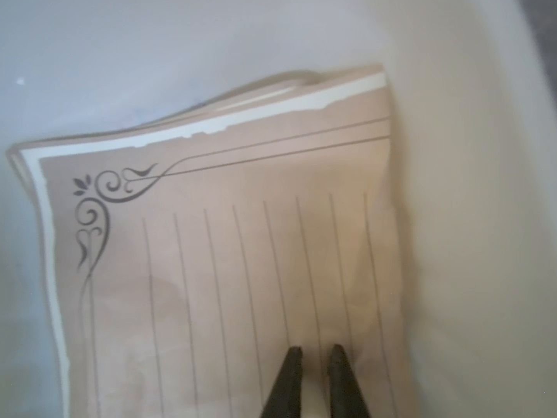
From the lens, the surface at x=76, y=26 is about 10.2 centimeters away.
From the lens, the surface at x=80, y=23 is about 10.1 centimeters away.
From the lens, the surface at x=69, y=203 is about 10.4 centimeters away.
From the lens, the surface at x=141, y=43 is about 9.8 centimeters away.
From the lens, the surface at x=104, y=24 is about 10.0 centimeters away.
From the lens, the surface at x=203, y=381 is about 9.4 centimeters away.
